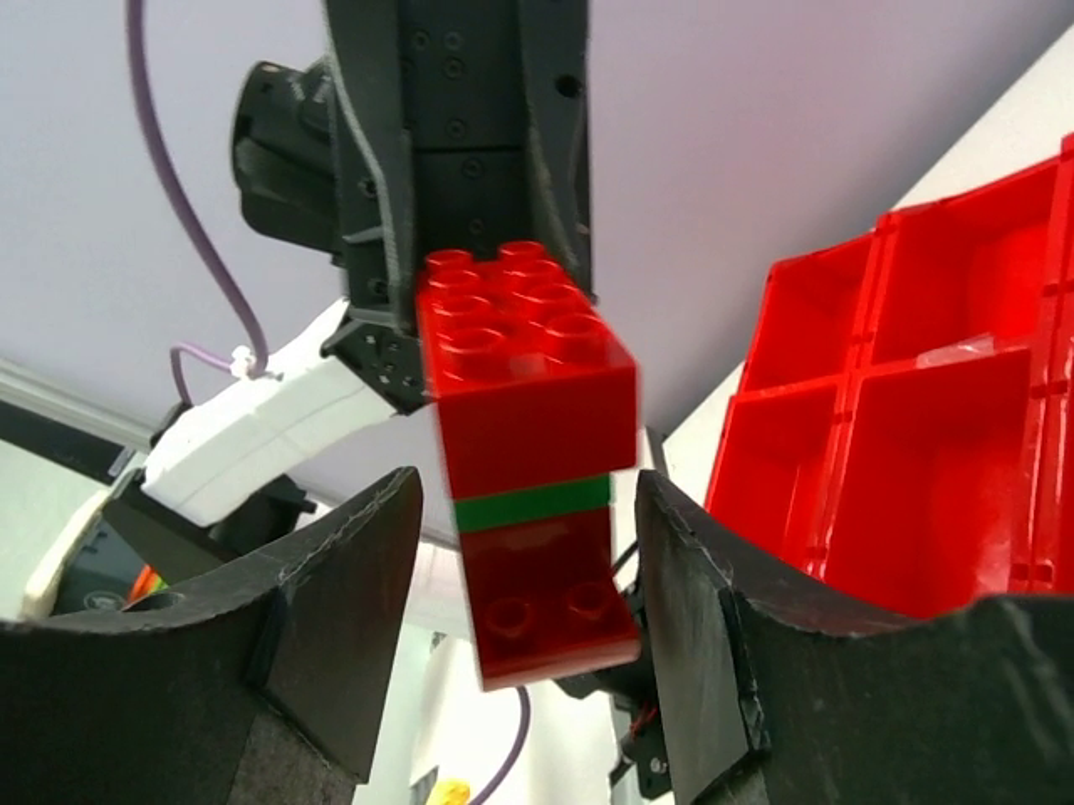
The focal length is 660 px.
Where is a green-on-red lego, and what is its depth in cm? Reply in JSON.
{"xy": [531, 378], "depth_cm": 9.5}
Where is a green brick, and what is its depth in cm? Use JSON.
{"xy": [591, 493], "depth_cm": 11.6}
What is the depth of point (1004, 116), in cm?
52.5
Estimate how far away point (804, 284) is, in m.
0.580
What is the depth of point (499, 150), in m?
0.205
